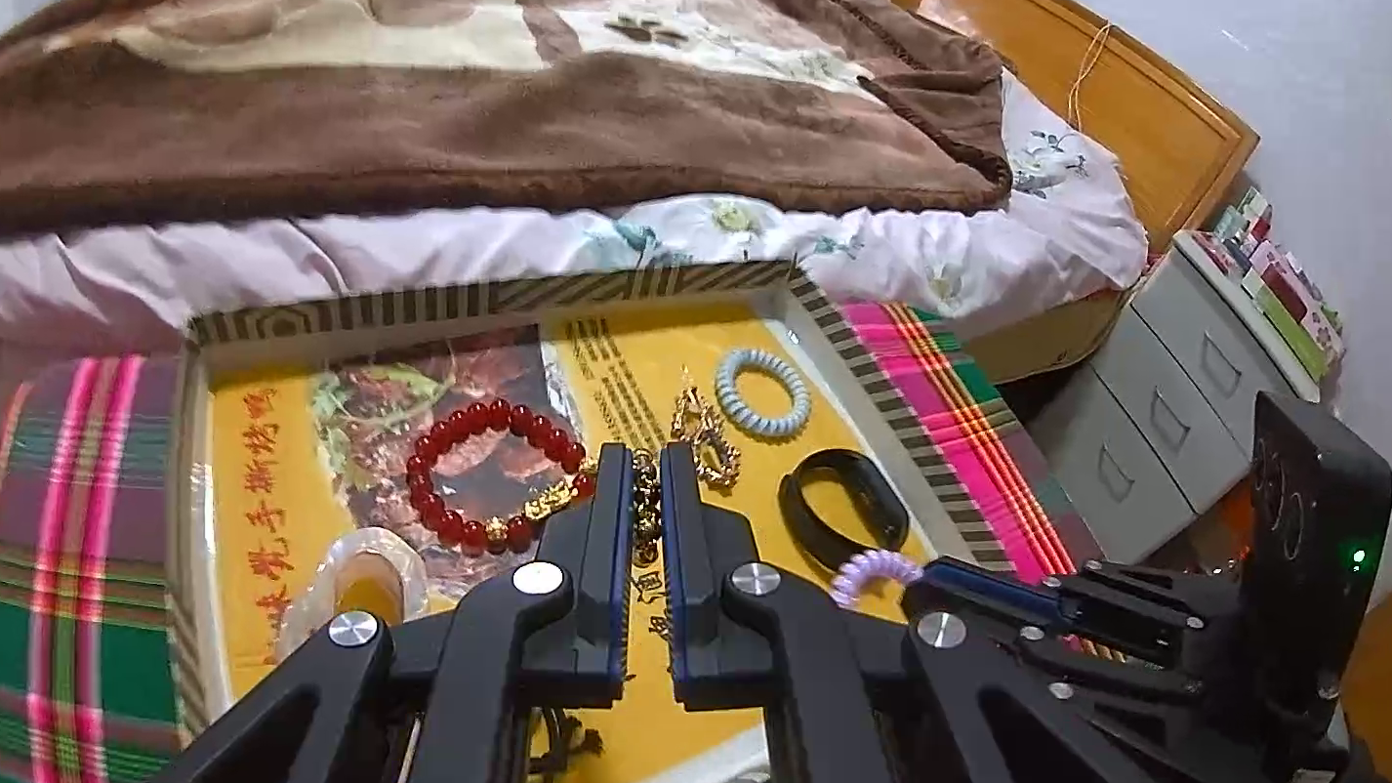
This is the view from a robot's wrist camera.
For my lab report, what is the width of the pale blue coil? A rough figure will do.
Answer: 53 millimetres or so.
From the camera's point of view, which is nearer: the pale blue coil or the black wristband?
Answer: Pretty sure it's the black wristband.
